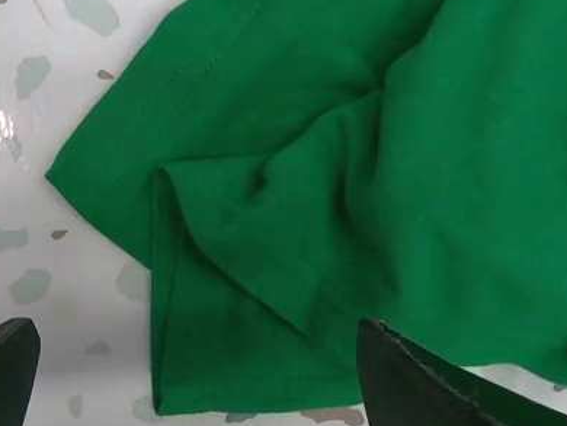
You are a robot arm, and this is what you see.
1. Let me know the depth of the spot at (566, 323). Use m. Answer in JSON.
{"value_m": 0.210}
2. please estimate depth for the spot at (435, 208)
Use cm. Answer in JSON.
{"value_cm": 18.2}
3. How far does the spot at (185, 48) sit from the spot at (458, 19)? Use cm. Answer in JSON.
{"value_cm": 9.2}
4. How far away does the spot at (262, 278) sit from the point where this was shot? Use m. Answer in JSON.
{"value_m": 0.190}
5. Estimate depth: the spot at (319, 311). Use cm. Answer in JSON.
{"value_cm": 19.5}
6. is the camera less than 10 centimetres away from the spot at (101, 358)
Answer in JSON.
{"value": false}
